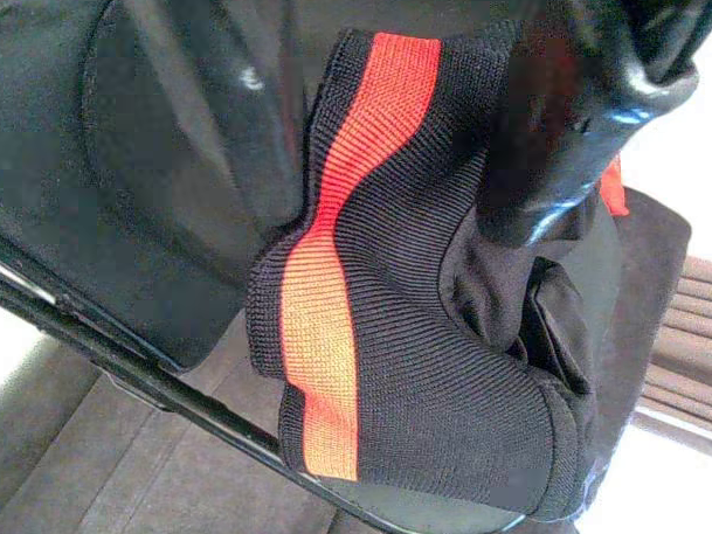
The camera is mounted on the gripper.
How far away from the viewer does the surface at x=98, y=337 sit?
~339 millimeters
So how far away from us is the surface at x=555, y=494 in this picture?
~119 millimeters
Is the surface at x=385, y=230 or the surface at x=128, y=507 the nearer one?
The surface at x=385, y=230
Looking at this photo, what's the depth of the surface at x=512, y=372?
~109 millimeters
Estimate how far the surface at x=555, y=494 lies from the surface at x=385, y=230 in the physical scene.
~85 millimeters
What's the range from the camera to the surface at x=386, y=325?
~86 millimeters
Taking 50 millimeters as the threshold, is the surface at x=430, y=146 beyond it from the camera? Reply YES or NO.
YES
